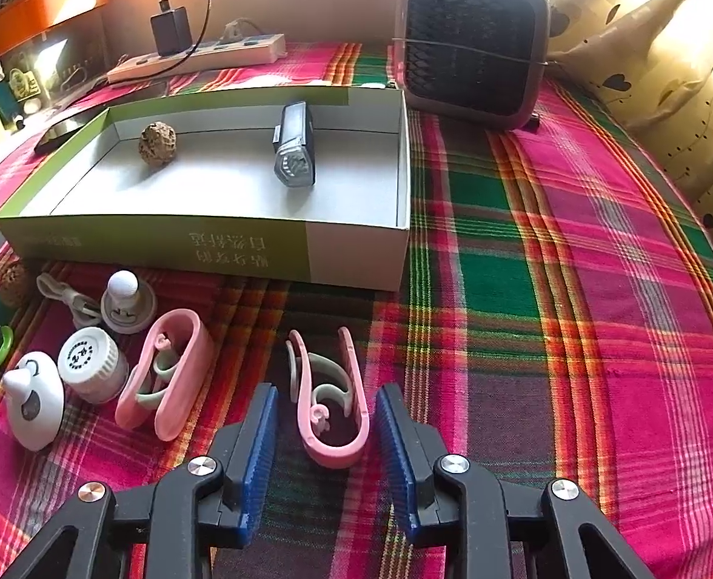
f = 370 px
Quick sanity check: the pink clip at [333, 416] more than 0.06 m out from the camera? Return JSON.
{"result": true}
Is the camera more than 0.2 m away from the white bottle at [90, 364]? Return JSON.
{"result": false}
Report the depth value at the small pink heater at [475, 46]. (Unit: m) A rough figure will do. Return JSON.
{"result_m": 0.22}
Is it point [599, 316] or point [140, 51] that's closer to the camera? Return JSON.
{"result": "point [599, 316]"}
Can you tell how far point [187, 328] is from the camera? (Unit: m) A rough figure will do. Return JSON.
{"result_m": 0.13}
